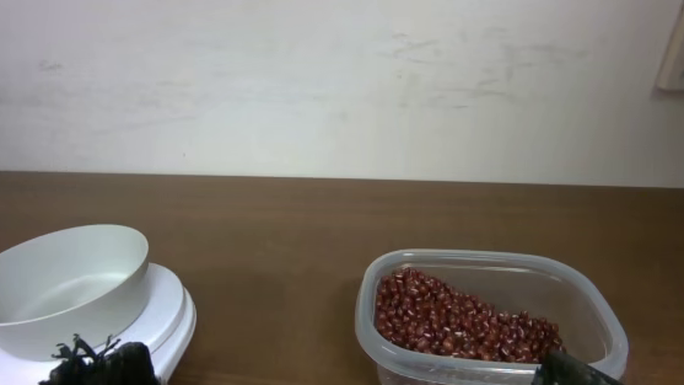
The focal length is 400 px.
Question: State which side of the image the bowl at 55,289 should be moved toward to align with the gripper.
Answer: right

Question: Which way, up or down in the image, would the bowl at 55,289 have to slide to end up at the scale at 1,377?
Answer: down

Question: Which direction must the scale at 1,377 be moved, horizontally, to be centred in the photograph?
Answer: right

